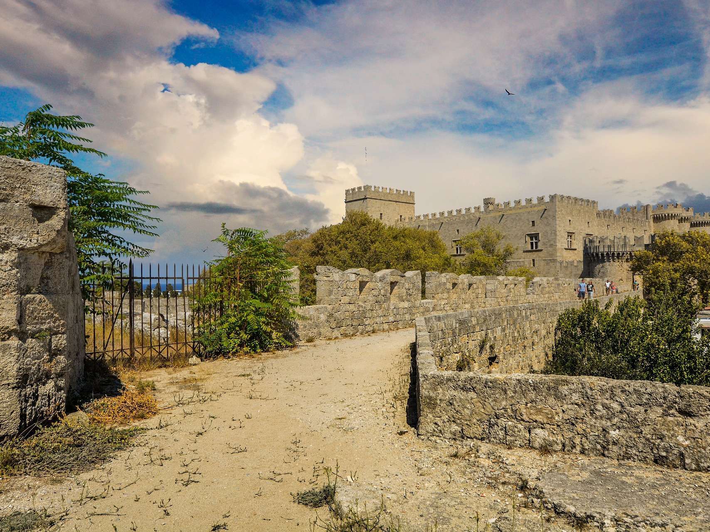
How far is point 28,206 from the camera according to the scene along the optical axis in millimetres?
4510

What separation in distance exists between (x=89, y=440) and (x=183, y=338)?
6.59 m

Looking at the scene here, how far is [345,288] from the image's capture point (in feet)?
38.4

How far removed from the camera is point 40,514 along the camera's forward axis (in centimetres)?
329

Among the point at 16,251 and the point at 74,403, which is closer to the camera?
the point at 16,251

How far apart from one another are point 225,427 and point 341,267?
29.1 meters

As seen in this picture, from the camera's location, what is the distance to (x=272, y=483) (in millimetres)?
3870

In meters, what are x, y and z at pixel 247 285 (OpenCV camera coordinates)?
(-2.23, 0.40, 9.95)

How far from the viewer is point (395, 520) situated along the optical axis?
3.21 m

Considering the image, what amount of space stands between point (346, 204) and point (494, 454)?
60.8 meters

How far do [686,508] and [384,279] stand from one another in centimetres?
983

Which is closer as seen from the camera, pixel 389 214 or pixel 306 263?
pixel 306 263

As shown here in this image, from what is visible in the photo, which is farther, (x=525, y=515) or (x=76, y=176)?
(x=76, y=176)

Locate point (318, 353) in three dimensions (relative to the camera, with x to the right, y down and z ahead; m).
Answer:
(-0.74, 1.76, 9.59)

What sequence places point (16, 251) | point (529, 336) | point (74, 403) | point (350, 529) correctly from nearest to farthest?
point (350, 529) < point (16, 251) < point (74, 403) < point (529, 336)

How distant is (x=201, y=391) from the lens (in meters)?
6.72

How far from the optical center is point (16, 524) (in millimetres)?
3138

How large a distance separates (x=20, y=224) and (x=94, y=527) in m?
2.82

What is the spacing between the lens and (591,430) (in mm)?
4024

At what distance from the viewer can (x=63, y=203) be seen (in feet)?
15.7

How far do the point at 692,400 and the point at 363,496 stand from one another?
269cm

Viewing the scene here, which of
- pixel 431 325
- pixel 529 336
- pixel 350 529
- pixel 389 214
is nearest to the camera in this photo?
pixel 350 529

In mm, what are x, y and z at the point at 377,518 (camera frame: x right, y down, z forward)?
(149, 1675, 3142)
